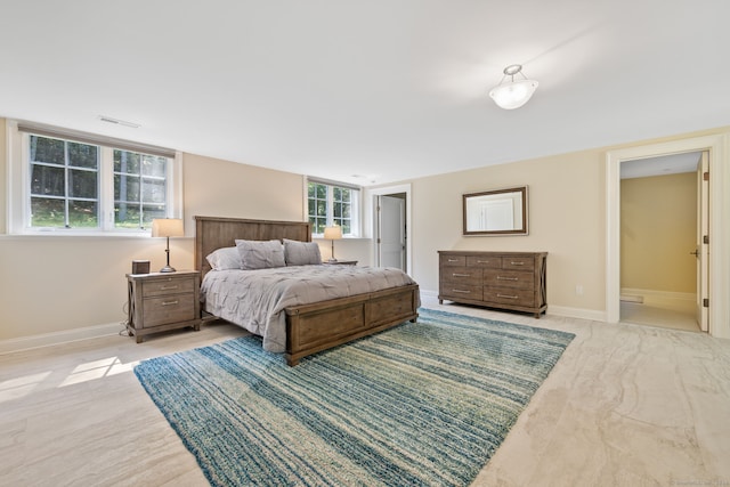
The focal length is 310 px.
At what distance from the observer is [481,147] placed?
3.88 metres

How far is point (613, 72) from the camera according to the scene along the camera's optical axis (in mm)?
2150

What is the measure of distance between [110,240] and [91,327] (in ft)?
3.11

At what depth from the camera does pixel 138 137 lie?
341cm

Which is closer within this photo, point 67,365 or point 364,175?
point 67,365

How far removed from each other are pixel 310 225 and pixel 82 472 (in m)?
4.13

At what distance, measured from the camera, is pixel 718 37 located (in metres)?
1.77

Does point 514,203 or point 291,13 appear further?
point 514,203

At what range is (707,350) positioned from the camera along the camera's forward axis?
2.77m

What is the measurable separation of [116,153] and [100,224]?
828 millimetres

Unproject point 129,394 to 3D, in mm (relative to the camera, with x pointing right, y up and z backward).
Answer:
(-1573, -1005, -2047)

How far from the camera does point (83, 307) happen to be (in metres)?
3.23

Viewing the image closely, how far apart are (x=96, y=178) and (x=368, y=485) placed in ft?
13.2

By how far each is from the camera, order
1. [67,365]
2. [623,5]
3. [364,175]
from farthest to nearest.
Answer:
[364,175] > [67,365] > [623,5]

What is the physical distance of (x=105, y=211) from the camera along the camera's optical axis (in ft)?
11.2

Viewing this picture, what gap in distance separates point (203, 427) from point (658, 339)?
4.12 metres

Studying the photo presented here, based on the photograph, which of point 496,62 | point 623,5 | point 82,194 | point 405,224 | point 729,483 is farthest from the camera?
point 405,224

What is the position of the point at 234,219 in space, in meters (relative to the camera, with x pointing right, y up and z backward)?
(-1.84, 0.34, -4.32)

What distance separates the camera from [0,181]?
285 centimetres

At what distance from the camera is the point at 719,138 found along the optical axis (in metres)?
3.14

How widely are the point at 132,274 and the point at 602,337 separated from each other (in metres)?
5.04

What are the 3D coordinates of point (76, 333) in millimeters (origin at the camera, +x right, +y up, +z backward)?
(-2971, -930, -3162)

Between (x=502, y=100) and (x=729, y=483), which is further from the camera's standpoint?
(x=502, y=100)
